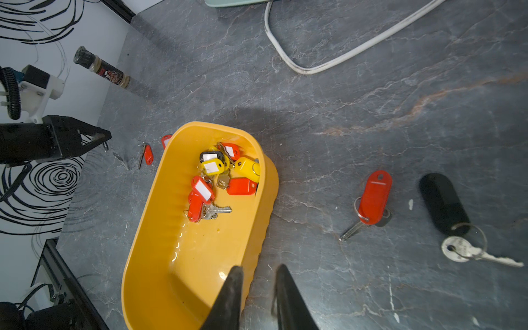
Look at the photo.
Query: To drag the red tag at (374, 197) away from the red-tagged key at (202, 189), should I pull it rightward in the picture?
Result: Yes
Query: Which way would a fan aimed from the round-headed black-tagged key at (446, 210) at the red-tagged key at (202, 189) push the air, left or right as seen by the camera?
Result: Left
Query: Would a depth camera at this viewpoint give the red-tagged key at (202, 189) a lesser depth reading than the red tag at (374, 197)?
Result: No
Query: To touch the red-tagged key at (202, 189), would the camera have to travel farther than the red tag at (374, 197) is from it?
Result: Yes
